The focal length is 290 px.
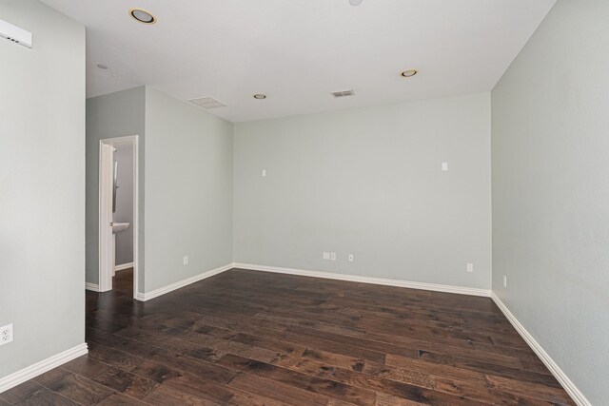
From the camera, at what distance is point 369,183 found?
14.1 feet

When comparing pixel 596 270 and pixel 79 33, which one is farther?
pixel 79 33

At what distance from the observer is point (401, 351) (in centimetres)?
236

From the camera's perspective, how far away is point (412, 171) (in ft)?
13.4

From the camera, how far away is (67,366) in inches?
83.9

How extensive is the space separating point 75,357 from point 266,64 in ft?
10.1

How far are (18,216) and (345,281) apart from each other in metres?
3.71

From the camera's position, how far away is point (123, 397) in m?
1.79

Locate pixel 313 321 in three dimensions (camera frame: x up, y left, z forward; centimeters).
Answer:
(-123, -9, 294)

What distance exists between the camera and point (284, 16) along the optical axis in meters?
2.19

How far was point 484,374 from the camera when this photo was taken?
204 centimetres

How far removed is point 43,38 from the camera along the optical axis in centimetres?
205

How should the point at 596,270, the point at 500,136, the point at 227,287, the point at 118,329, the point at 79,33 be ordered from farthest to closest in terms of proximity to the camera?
1. the point at 227,287
2. the point at 500,136
3. the point at 118,329
4. the point at 79,33
5. the point at 596,270

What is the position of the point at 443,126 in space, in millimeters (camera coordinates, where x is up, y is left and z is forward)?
(1043, -1910, 3910)

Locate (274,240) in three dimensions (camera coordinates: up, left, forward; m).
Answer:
(-0.64, 0.52, 4.94)

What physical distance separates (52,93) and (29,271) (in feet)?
4.23

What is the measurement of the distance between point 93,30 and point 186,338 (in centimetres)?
275

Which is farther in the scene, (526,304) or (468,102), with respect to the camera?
(468,102)

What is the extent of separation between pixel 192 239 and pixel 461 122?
13.6ft

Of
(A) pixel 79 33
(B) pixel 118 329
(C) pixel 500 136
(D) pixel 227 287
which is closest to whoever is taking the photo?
(A) pixel 79 33

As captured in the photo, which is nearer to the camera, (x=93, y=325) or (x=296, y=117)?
(x=93, y=325)

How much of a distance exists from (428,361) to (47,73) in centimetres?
356

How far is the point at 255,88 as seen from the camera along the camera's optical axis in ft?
11.9
